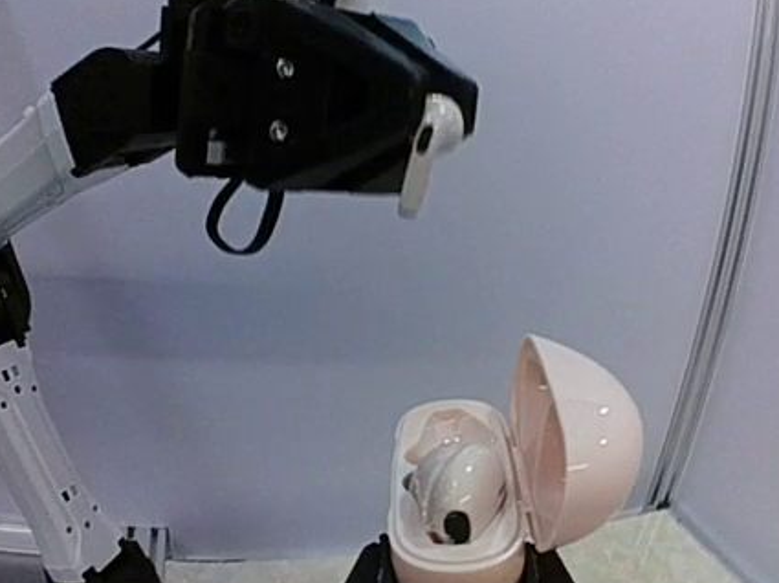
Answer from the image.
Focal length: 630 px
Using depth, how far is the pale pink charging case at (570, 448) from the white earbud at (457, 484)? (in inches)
roughly 0.7 inches
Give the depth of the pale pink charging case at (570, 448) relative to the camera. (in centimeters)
roughly 7.8 centimeters
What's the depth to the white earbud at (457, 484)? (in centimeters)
roughly 8.2 centimeters
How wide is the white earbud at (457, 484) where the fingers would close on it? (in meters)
roughly 0.013 meters
